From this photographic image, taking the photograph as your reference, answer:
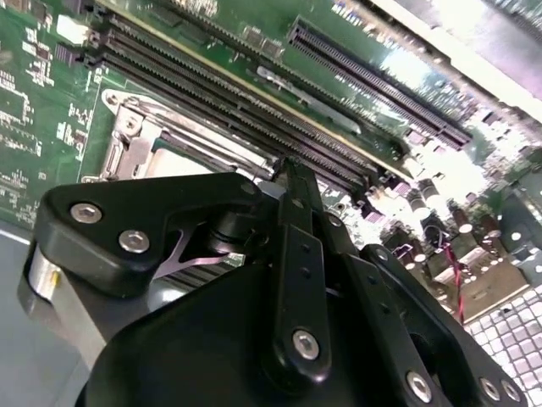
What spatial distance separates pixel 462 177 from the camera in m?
0.168

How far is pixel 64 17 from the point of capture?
12.0 centimetres

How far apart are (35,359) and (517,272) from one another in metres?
0.253

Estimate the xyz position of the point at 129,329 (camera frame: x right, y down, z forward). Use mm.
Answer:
(-26, 23, 61)

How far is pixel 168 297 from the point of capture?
23.7cm

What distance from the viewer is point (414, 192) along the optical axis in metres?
0.176

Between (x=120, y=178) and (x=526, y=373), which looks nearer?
(x=526, y=373)

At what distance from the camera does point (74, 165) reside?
0.183 m

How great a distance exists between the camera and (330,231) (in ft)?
0.390

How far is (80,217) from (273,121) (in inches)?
3.95

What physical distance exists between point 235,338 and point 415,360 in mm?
40

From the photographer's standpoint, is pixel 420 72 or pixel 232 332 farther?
pixel 420 72

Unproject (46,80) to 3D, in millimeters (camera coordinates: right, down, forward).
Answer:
(-104, -56, 155)

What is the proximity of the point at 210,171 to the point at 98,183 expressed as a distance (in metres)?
0.091

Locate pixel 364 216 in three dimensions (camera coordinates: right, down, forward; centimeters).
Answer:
(4.6, 0.8, 16.4)

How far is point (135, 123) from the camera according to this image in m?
0.157

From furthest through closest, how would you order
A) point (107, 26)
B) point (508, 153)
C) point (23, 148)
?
point (23, 148)
point (508, 153)
point (107, 26)

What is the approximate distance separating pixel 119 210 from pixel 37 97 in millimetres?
123

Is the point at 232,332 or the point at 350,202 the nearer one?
the point at 232,332

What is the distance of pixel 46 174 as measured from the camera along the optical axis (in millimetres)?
188

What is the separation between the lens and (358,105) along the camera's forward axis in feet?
0.491

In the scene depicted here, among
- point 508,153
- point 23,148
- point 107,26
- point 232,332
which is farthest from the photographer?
point 23,148

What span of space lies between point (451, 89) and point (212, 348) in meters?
0.140
